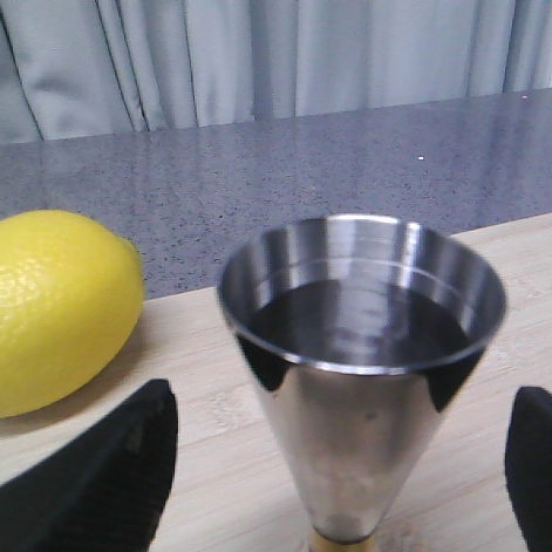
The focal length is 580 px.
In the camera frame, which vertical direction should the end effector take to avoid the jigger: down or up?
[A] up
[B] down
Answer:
[B]
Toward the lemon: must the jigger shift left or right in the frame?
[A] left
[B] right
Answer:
[A]
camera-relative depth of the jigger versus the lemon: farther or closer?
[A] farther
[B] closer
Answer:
[B]
